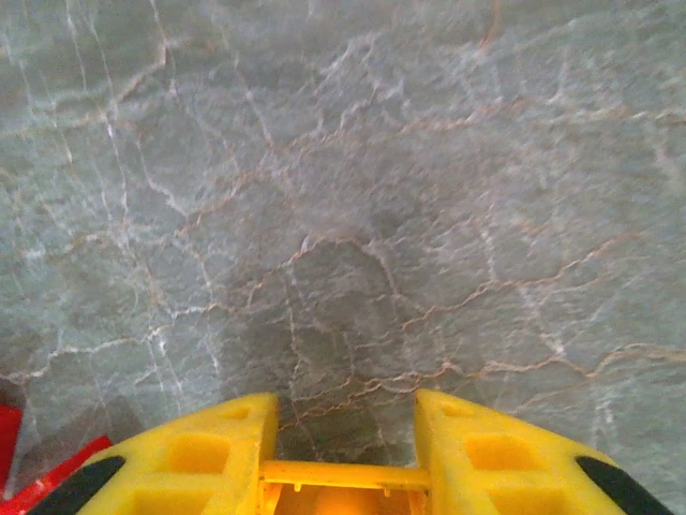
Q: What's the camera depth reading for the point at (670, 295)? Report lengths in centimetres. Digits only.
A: 9.5
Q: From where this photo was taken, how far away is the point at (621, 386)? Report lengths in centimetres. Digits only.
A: 9.6
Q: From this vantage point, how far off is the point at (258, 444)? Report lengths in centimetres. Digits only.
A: 6.7
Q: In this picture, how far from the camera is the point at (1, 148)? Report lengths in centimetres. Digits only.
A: 10.6
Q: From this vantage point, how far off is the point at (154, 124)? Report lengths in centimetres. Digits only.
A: 10.3
